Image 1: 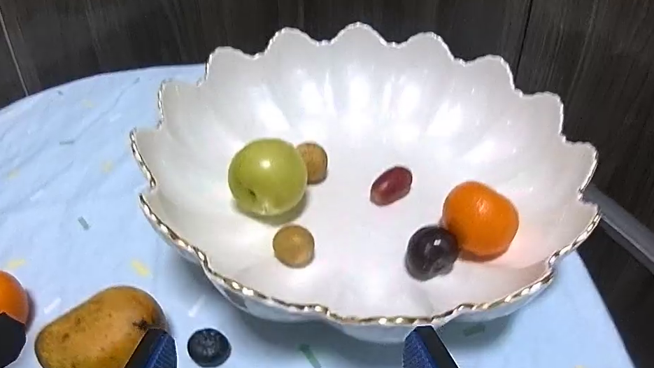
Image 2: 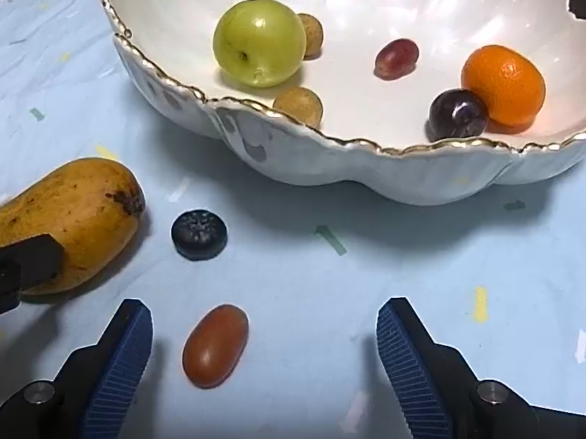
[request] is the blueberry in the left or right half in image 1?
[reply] Left.
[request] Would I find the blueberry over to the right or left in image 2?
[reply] Left.
